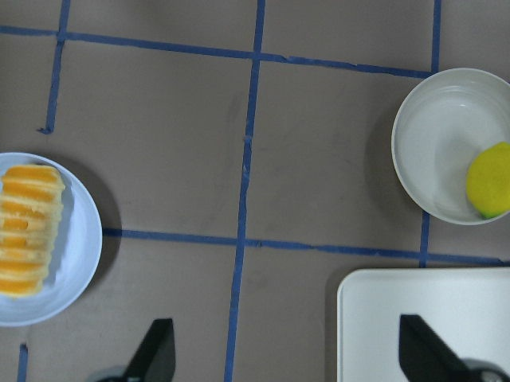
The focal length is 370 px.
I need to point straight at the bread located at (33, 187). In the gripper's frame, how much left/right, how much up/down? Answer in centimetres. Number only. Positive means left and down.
[26.4, -3.7]
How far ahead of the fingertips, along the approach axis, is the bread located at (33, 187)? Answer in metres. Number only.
0.254
